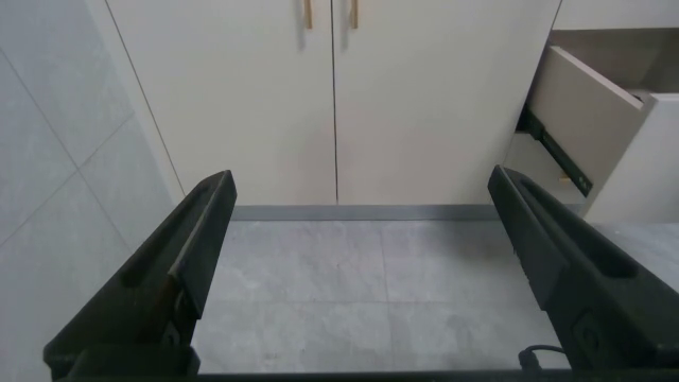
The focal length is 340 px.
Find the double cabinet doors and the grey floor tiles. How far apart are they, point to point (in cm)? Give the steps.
Double cabinet doors: at (340, 96), depth ≈ 74.0 cm
Grey floor tiles: at (350, 276), depth ≈ 90.4 cm
Gap across the image ≈ 43.0 cm
Depth gap = 90.4 - 74.0 = 16.4 cm
Distance = sqrt(gap across the image^2 + depth gap^2) = sqrt(43.0^2 + 16.4^2) = 46.0 cm
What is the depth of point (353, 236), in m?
1.014
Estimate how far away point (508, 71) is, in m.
0.703
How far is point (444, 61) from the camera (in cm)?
69.0
